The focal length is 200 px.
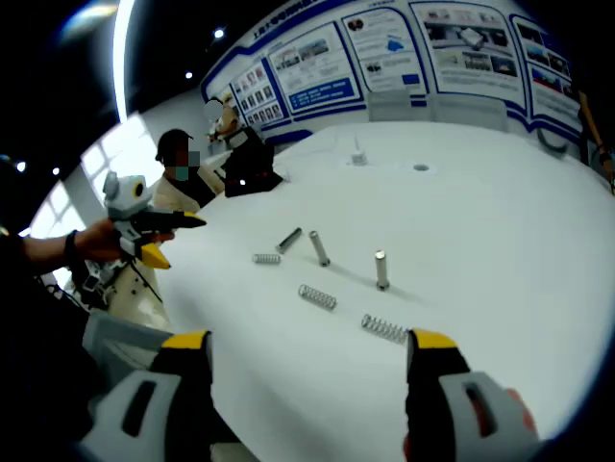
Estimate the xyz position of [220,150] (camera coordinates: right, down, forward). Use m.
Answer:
(-1.107, -1.077, 2.132)

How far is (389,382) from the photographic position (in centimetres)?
14.3

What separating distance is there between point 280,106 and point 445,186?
9.641 feet

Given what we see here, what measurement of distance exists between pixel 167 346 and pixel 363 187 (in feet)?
1.408

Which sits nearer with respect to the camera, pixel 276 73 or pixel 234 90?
pixel 276 73

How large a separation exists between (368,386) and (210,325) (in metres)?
0.237

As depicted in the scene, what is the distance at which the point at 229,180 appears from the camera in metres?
0.654

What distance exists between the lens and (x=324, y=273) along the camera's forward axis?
27.6 cm

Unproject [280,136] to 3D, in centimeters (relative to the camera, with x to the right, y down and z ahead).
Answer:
(-49.7, -165.6, 294.6)

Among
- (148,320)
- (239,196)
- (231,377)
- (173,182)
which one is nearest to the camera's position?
(231,377)

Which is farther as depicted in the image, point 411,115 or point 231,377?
point 411,115

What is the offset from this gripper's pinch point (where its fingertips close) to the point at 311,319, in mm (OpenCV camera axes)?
(-3, 34, 103)

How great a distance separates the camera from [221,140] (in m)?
2.041

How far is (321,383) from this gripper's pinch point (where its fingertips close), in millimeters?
91

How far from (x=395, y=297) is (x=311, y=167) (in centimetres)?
50.2

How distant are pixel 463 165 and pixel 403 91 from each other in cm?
158.8

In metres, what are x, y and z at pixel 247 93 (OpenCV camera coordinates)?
(-1.058, -2.414, 2.616)

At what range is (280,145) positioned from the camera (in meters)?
3.099

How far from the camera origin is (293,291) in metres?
0.270

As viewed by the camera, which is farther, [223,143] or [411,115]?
[223,143]

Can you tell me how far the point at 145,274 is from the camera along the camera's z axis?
6.901 ft

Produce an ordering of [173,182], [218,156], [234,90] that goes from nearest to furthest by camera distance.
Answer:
[173,182] → [218,156] → [234,90]

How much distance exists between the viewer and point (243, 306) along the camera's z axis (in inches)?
10.79

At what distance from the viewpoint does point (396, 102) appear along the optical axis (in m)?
1.431

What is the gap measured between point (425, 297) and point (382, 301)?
51 mm

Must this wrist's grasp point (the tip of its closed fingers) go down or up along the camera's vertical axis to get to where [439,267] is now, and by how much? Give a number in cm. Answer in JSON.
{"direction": "up", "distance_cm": 2.6}

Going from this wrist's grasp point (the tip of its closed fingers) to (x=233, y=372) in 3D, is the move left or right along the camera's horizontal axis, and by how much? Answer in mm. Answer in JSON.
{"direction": "left", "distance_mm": 98}
